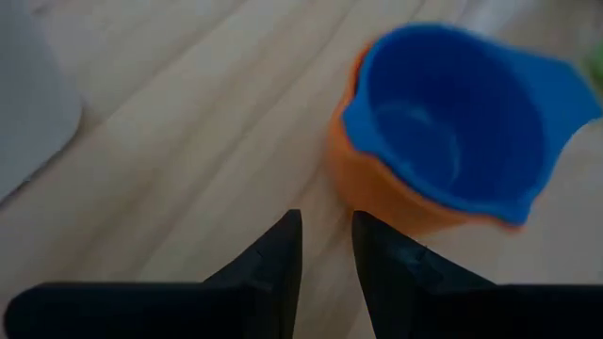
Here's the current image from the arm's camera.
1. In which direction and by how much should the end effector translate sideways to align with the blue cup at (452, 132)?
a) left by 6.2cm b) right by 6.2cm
b
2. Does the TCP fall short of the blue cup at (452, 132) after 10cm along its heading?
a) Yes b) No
b
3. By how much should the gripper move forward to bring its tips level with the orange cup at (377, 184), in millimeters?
5mm
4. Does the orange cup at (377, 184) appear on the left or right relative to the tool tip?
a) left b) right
b
